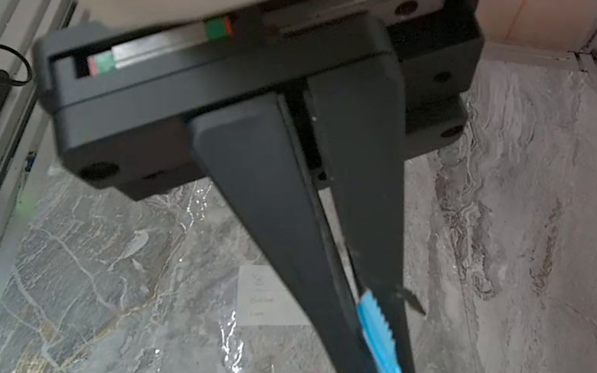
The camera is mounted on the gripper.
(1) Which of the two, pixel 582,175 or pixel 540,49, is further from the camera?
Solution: pixel 540,49
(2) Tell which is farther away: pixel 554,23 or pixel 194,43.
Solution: pixel 554,23
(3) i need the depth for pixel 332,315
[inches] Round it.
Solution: roughly 4 in
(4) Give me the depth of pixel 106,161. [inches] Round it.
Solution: roughly 5 in
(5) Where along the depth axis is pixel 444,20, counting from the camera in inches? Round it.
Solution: roughly 5 in
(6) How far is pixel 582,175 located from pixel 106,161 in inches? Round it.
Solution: roughly 23 in
